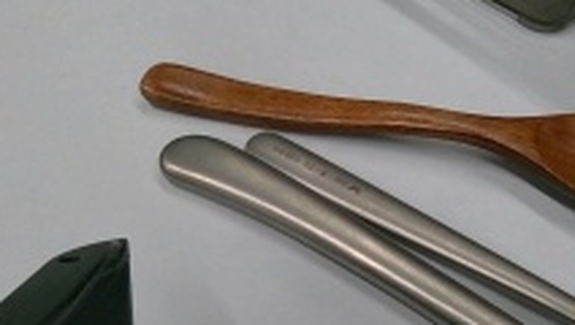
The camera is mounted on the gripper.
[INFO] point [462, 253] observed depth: 14.5cm.
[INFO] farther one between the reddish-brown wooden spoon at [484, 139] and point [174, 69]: Point [174, 69].
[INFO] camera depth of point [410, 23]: 22.0cm.
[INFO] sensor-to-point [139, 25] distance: 22.0cm.
